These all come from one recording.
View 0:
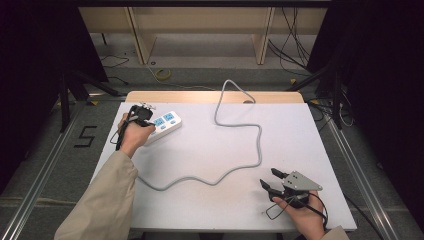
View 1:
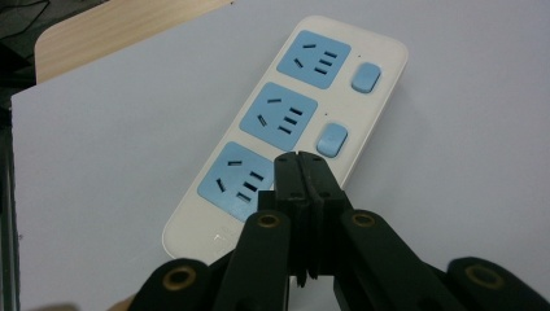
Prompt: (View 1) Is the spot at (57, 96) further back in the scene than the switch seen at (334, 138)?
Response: Yes

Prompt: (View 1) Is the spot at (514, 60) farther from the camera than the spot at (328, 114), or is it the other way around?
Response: spot at (514, 60)

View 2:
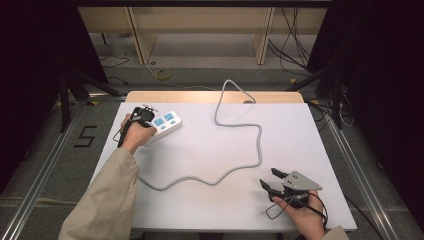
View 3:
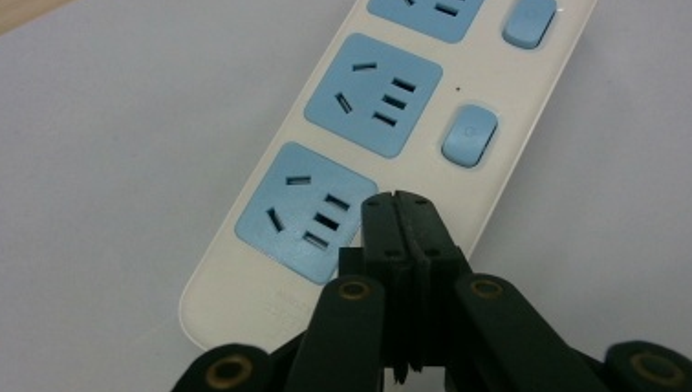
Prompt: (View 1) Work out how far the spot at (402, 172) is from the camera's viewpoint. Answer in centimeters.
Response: 16.5

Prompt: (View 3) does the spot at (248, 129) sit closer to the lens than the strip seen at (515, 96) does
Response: No

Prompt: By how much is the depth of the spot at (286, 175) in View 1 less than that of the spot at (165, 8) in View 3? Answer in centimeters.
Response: 9.3

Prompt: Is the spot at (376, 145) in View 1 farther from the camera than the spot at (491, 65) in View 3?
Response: Yes

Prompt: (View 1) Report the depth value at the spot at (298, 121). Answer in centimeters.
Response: 15.3

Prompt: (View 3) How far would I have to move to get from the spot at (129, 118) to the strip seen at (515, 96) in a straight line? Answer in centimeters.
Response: 15.8

